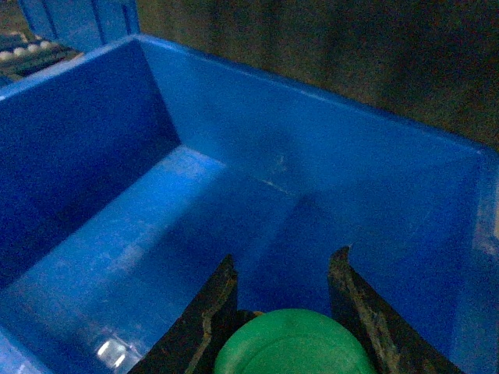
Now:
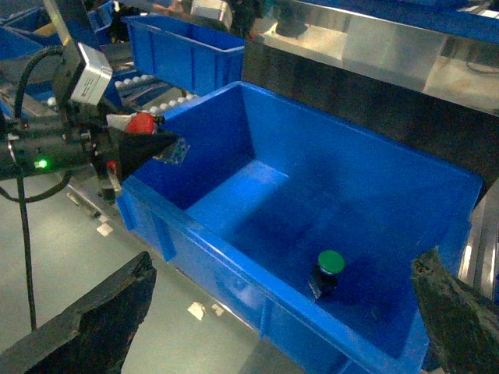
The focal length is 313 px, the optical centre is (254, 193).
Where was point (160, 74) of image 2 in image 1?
[64, 39]
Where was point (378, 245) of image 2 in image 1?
[352, 256]
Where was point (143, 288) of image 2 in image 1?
on the gripper
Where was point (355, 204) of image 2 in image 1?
[317, 198]
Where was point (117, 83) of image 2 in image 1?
[4, 55]
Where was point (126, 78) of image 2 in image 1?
[17, 47]
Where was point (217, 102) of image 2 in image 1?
[96, 66]
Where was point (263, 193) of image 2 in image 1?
[190, 194]
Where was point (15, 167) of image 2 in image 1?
out of view
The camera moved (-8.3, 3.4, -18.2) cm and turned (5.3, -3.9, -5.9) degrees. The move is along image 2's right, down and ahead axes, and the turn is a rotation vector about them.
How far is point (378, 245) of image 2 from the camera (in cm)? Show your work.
Same point in image 1: (352, 256)
Lens distortion: small
Without the rotation = (352, 256) rotated by (-5.3, 3.9, 5.9) degrees = (370, 300)
Disparity in y = 300 - 245 = 55 px
Pixels from centre = 300 - 193 = 107 px
Depth = (focal length × move down - pixels from centre × move ahead) / disparity = (313 × 3.4 - 107 × (-18.2)) / 55 = (1064.2 - (-1947.4)) / 55 = 3011.6 / 55 = 54.8 cm
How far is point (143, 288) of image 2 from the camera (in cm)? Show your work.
Same point in image 1: it moves with the camera, so can't triangulate
Depth by eye ≈ 9.0 cm
